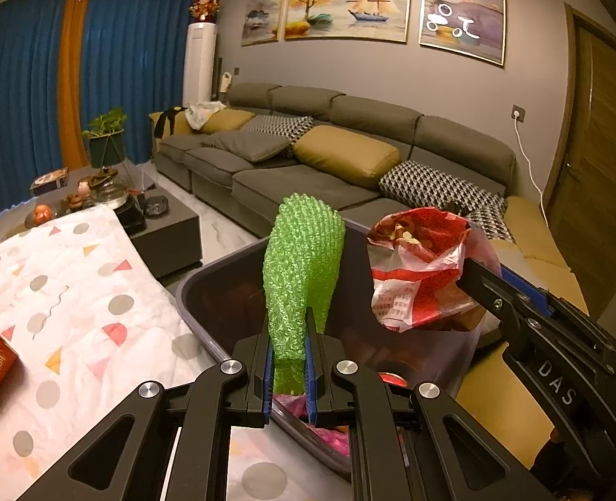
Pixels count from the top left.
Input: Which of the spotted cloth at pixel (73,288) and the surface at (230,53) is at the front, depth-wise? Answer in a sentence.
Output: Of the spotted cloth at pixel (73,288) and the surface at (230,53), the shallower in depth is the spotted cloth at pixel (73,288).
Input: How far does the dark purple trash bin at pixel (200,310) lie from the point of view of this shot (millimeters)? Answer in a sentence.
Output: The estimated depth of the dark purple trash bin at pixel (200,310) from the camera is 229 millimeters.
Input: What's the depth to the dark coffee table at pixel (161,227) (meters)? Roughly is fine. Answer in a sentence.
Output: The distance from the camera to the dark coffee table at pixel (161,227) is 0.82 meters.
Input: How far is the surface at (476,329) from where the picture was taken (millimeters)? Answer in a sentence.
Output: Relative to the camera, the surface at (476,329) sits at a depth of 192 millimeters.
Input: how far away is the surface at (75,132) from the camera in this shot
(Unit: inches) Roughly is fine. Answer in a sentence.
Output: The depth of the surface at (75,132) is 70 inches.
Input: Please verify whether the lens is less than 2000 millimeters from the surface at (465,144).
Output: Yes.
